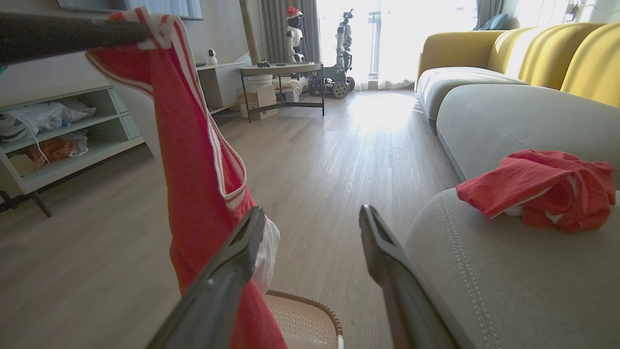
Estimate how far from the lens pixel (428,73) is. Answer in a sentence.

That's 2.23 m.

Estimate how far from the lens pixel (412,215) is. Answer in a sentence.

That's 0.93 m.

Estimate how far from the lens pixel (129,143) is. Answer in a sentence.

That's 1.45 m.

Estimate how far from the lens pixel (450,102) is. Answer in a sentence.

That's 1.35 m.

